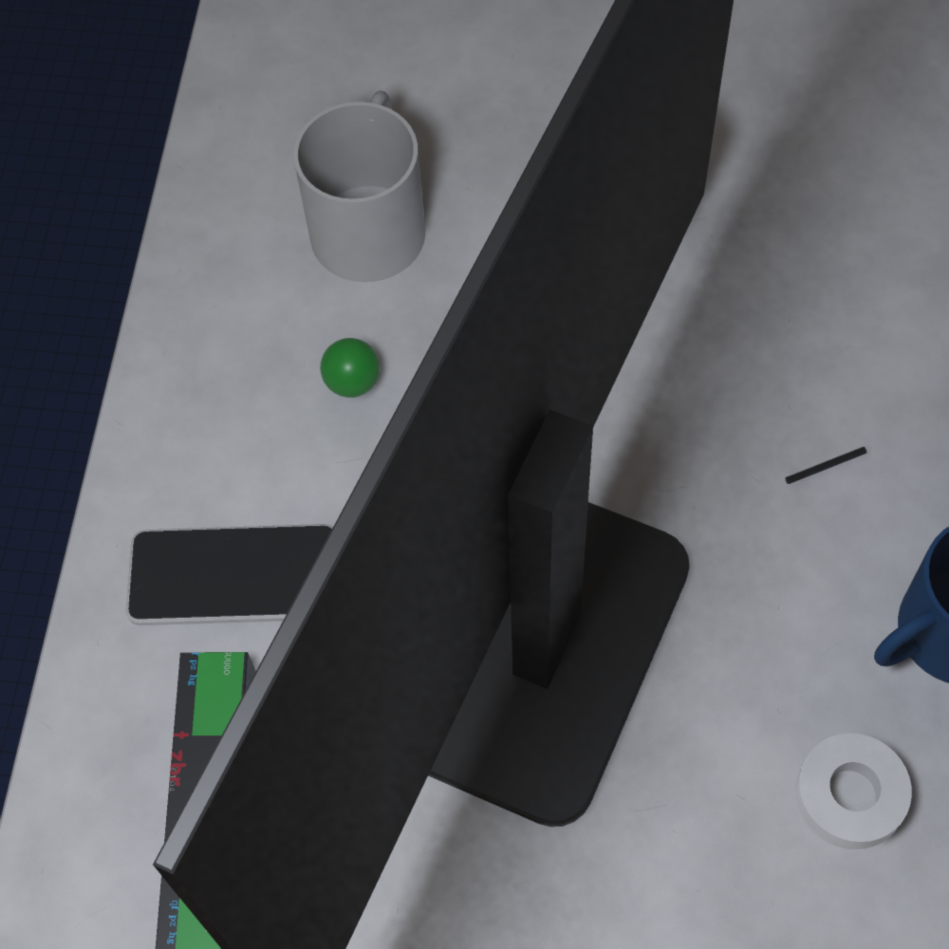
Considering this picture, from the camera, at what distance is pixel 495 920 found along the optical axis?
105.4 cm

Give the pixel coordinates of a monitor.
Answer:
(476, 532)

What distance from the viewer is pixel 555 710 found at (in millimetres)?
1104

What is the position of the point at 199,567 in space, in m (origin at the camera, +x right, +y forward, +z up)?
(-0.188, 1.159, -0.063)

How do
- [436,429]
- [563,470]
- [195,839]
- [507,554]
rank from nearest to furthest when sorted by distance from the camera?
[195,839] < [436,429] < [563,470] < [507,554]

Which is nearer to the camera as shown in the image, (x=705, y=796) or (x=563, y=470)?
(x=563, y=470)

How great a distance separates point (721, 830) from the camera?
1075mm

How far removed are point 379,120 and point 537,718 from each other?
448 mm

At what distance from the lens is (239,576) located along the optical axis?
1.16 m

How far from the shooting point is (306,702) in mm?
655

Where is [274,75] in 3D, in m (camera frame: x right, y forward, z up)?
(-0.160, 1.361, 0.320)

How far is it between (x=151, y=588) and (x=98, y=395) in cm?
86.8

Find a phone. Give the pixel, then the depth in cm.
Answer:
(219, 572), 115.7 cm

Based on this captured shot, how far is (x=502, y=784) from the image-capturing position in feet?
3.55

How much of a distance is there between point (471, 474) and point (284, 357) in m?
0.49

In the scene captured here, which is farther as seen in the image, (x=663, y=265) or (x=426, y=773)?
(x=663, y=265)

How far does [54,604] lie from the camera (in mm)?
1160

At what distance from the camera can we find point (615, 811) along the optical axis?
108.3 cm

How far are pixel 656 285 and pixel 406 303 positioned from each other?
9.36 inches
